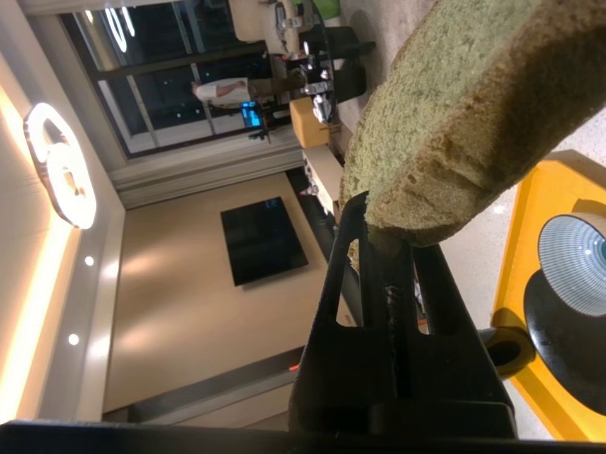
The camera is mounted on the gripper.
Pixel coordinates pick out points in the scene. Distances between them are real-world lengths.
Prompt: Straight-line distance, the point at (285,89) to the point at (115,258)?
Response: About 2.52 meters.

Prompt: Judging by depth only, is the point at (115,258) nearer to the viewer than the point at (257,159)?
Response: Yes

Prompt: The point at (122,218) is further than the point at (48,229) by how much?
Response: 1.23 meters, approximately.

Prompt: Given 6.6 meters, is the point at (160,224) nearer the camera than that?
Response: Yes

Prompt: What is the depth value of the point at (285,89)?
Response: Estimated at 4.47 meters.

